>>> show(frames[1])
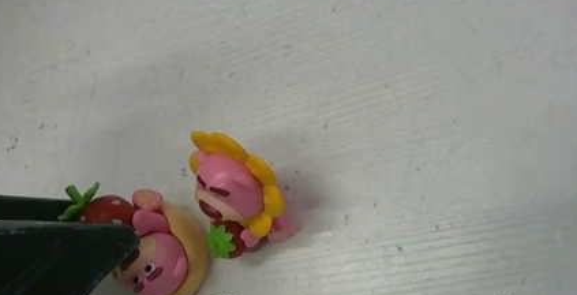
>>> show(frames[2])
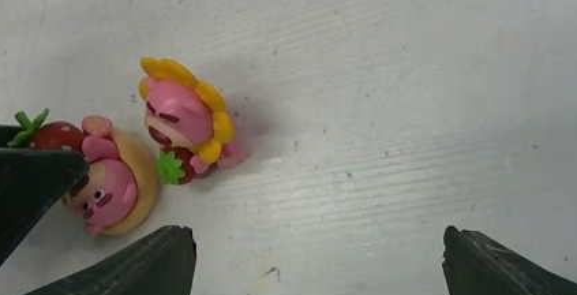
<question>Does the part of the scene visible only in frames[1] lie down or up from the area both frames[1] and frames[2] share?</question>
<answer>Up</answer>
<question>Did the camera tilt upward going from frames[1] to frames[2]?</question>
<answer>No</answer>
